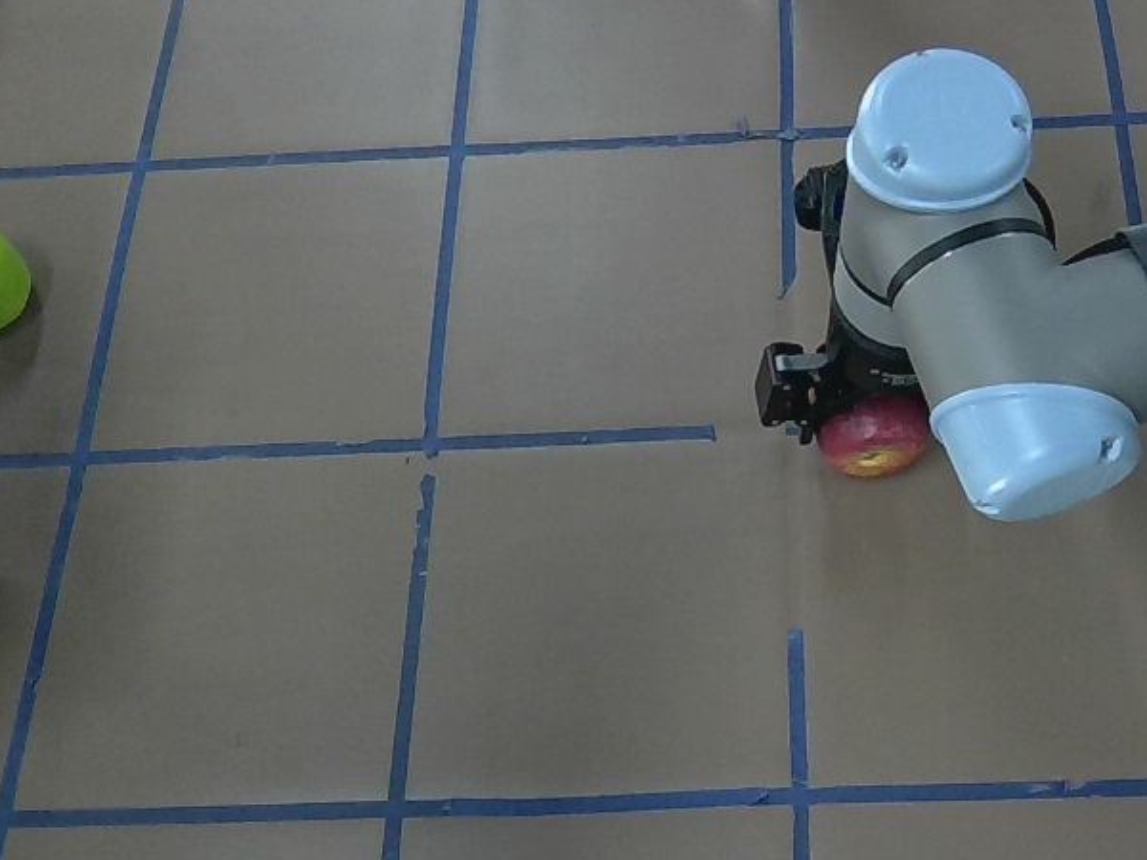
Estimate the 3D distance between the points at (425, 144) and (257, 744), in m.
0.450
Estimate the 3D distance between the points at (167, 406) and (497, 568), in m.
0.266
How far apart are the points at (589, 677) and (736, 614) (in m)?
0.099
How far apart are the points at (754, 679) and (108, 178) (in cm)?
62.1
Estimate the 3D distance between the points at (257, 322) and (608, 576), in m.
0.324
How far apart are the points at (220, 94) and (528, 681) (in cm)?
54.2
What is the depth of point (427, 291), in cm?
94.2
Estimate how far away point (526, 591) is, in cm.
84.7
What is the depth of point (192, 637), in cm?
84.8
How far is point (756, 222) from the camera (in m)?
0.951
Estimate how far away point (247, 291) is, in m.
0.952
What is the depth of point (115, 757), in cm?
81.5
